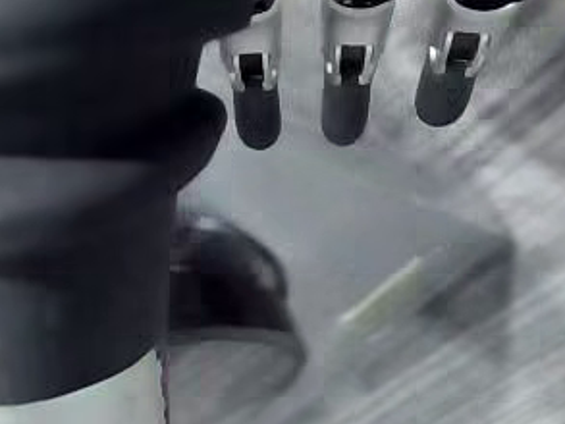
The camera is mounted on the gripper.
Prompt: Compute the depth of the spot at (537, 392) in camera coordinates. In inches, please. No need to be exact.
Response: Around 22 inches.

Prompt: Which is farther away in this picture, the spot at (47, 380) or the spot at (560, 326)?
Response: The spot at (560, 326) is further.

Prompt: Can you measure the spot at (558, 407) to the spot at (537, 392), in inches? No need to be exact.
Response: 1 inch or so.

Prompt: What's the z-distance of the spot at (87, 99) from the camera, in inches? No need to be exact.
Response: The depth is 2 inches.

Prompt: Ranking the spot at (357, 16) and the spot at (558, 407) by distance from the camera, which comes out farther?
Response: It would be the spot at (558, 407).

